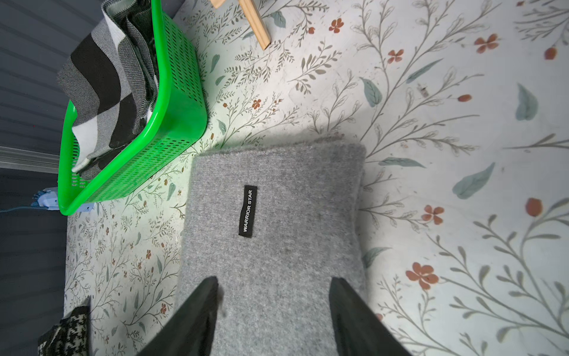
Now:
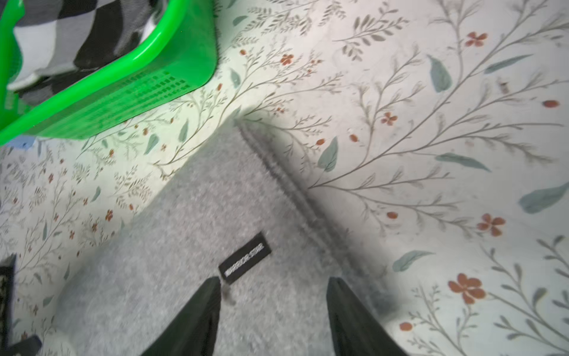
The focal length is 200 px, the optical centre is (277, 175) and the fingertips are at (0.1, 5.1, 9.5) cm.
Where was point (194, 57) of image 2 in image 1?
[188, 120]
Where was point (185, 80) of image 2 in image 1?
[185, 139]
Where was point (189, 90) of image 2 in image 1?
[190, 143]
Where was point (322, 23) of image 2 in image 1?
[278, 69]
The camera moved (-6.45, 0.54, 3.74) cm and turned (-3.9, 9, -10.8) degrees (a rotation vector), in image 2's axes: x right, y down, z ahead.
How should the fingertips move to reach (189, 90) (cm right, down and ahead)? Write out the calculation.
Same point in image 1: (190, 143)
Lens distortion: small
Corrected for the turn = (190, 143) rotated by (3.9, -9, 10.8) degrees = (158, 105)
Disparity in x = 158 - 189 = -31 px
Pixels from centre = 158 - 277 = -119 px
Depth = (focal length * move right - pixels from centre * move ahead) / disparity = (200 * (-6.45) - (-119) * 3.74) / (-31) = (-1290 - (-445.06)) / (-31) = -844.94 / (-31) = 27.3 cm
Right of the camera: about -12.0 cm
Down from the camera: about -10.8 cm
From the fingertips = (right, down, depth) - fingertips = (-12.0, -10.8, 27.3) - (0.1, 5.1, 9.5) = (-12.1, -15.9, 17.8) cm
Between the fingers? no
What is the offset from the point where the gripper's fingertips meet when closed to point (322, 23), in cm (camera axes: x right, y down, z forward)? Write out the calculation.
Same point in image 1: (278, 69)
Lens distortion: small
Corrected for the turn = (278, 69) rotated by (3.9, -9, 10.8) degrees = (268, 50)
Disparity in x = 268 - 322 = -54 px
Pixels from centre = 268 - 277 = -9 px
Depth = (focal length * move right - pixels from centre * move ahead) / disparity = (200 * (-6.45) - (-9) * 3.74) / (-54) = (-1290 - (-33.66)) / (-54) = -1256.34 / (-54) = 23.3 cm
Right of the camera: about 5.4 cm
Down from the camera: about -16.5 cm
From the fingertips = (right, down, depth) - fingertips = (5.4, -16.5, 23.3) - (0.1, 5.1, 9.5) = (5.3, -21.6, 13.8) cm
Between the fingers? no
